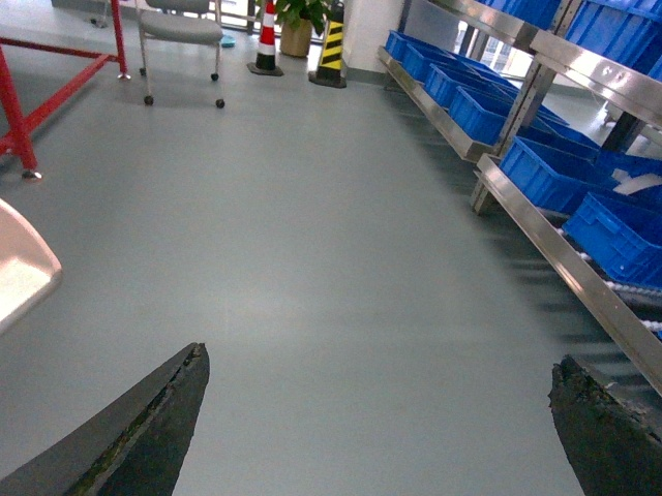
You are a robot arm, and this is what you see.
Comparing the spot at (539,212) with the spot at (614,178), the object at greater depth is the spot at (614,178).
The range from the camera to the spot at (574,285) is 1.45 m.
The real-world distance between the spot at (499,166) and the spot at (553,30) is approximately 0.60 m.
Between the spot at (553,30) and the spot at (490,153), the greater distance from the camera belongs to the spot at (490,153).
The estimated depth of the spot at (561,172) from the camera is 2.00 m.
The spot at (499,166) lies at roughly 1.92 m from the camera.
